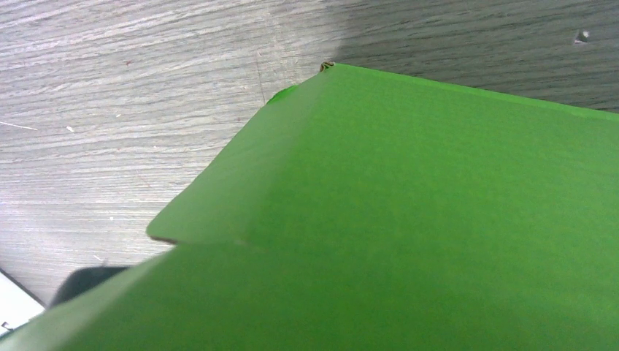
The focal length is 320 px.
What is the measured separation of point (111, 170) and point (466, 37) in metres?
0.190

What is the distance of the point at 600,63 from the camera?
0.100 metres

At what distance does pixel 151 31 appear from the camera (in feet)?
0.404

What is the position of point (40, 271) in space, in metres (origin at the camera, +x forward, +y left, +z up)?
(0.302, 0.260, -0.091)

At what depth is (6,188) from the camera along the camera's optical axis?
0.714 feet

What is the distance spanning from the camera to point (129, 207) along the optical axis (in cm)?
20.3

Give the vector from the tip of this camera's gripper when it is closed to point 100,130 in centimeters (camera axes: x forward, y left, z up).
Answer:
(1.4, 10.7, 4.2)

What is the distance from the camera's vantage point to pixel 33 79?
15.0 cm

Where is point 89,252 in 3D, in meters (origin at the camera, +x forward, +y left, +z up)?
(0.256, 0.180, -0.061)

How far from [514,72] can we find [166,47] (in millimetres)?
130

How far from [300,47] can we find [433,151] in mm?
67

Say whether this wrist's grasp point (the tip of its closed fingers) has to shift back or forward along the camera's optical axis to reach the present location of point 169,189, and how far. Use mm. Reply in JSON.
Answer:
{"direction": "forward", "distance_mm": 34}

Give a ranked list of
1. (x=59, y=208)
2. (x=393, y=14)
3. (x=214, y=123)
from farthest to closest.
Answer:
(x=59, y=208)
(x=214, y=123)
(x=393, y=14)

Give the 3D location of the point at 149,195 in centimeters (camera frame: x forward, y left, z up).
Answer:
(19.1, 9.7, -1.1)

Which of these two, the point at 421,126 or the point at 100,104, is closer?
the point at 421,126

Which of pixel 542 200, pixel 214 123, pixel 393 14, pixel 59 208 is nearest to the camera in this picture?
pixel 542 200

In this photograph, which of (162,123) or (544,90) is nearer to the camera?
(544,90)

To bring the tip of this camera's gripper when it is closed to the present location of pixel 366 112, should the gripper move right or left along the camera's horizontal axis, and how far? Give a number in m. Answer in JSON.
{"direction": "right", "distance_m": 0.018}

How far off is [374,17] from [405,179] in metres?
0.067

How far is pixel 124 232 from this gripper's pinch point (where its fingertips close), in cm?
15.2

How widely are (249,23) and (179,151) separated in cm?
7.9

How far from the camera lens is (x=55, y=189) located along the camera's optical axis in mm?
207

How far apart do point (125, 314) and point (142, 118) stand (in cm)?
14.4

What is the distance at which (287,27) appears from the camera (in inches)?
4.42

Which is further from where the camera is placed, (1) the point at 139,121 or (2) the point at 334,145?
(1) the point at 139,121

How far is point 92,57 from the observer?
0.136m

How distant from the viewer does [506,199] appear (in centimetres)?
6.5
